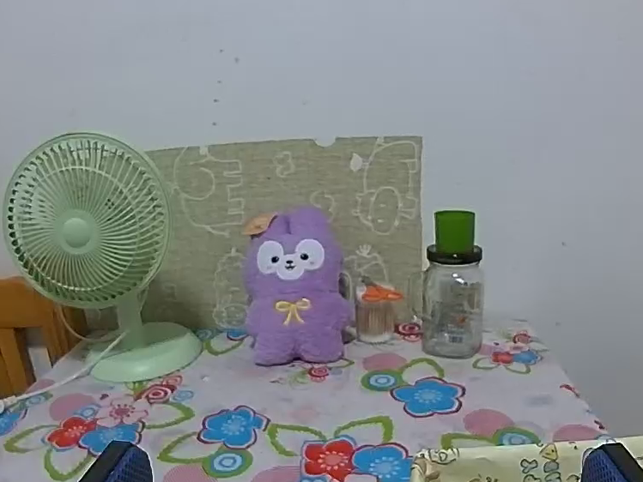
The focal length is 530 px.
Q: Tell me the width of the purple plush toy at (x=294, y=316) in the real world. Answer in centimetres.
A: 12.6 centimetres
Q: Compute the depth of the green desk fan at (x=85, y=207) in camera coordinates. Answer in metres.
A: 0.541 metres
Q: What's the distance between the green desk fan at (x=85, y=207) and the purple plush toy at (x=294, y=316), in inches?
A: 11.8 inches
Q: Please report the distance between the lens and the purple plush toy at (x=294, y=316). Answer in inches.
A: 26.9 inches
